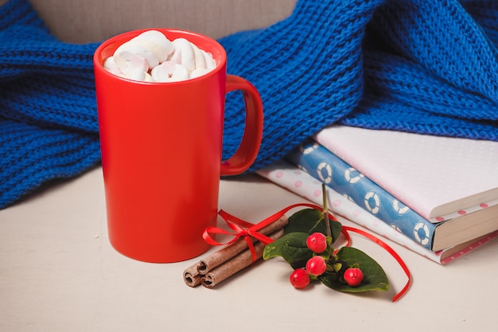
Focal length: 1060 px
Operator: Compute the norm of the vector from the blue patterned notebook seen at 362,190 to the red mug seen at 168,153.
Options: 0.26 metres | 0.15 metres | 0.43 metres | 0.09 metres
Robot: 0.15 metres
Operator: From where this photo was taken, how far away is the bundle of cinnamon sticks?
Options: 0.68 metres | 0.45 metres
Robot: 0.68 metres
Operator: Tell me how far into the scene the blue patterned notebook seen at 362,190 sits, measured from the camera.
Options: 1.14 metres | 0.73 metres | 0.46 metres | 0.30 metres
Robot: 0.73 metres
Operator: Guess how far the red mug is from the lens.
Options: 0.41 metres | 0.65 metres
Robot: 0.65 metres
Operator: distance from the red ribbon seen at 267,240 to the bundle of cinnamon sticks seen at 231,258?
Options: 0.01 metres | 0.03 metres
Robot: 0.03 metres
